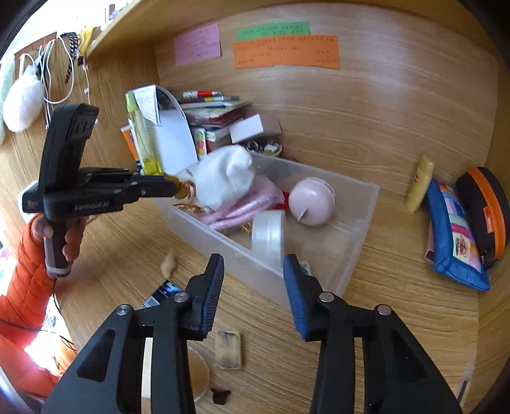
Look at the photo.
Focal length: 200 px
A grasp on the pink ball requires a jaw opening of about 0.061m.
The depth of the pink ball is 0.231m.
